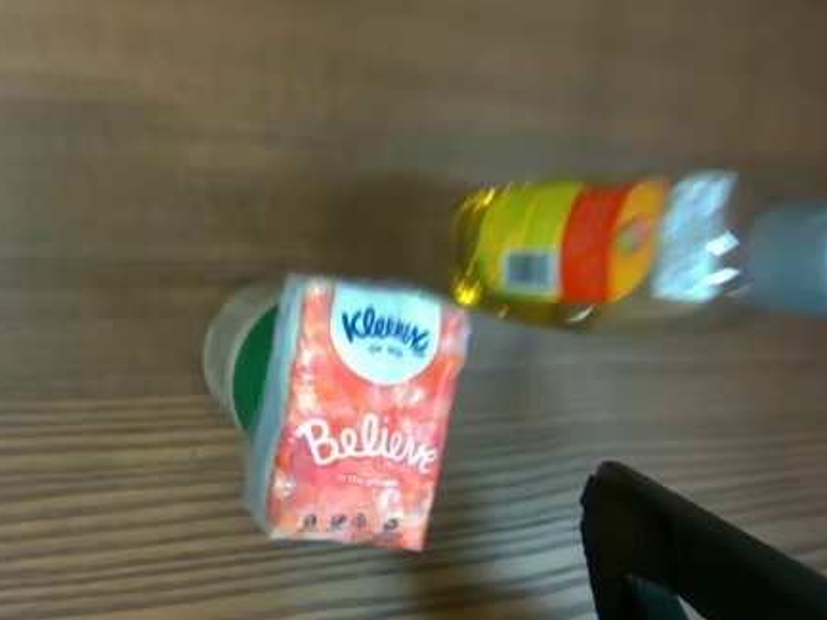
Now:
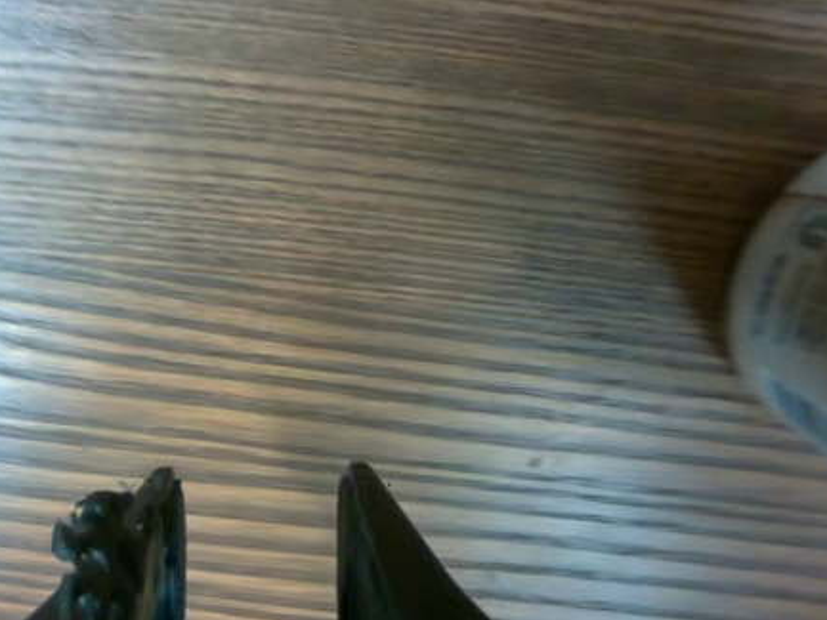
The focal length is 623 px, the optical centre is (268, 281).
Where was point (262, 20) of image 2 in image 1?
[26, 270]
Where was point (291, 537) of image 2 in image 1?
[77, 525]
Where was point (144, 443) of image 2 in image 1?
out of view
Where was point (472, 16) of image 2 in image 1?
[116, 259]
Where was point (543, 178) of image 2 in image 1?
[161, 319]
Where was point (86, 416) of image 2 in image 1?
out of view
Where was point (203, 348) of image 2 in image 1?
[15, 424]
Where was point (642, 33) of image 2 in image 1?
[186, 257]
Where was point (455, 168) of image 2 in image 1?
[122, 320]
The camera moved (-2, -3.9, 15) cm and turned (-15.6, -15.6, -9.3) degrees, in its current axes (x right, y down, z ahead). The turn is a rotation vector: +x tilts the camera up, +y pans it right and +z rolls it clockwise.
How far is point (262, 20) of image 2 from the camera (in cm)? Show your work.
In image 1: (26, 270)
Lens distortion: small
With the camera's turn undone = (26, 270) rotated by (15.6, 15.6, 9.3) degrees = (218, 76)
Shift in y = 76 − 20 = 56 px
Pixels from centre = 76 − 281 = -205 px
Depth = (focal length × move down − pixels from centre × move ahead) / shift = (623 × (-3.9) − (-205) × 15) / 56 = (-2429.7 − (-3075)) / 56 = 645.3 / 56 = 11.5 cm
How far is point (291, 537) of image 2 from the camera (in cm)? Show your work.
In image 1: (77, 525)
Lens distortion: small
With the camera's turn undone = (77, 525) rotated by (15.6, 15.6, 9.3) degrees = (239, 320)
Shift in y = 320 − 537 = -217 px
Pixels from centre = 320 − 281 = 39 px
Depth = (focal length × move down − pixels from centre × move ahead) / shift = (623 × (-3.9) − 39 × 15) / (-217) = (-2429.7 − 585) / (-217) = -3014.7 / (-217) = 13.9 cm
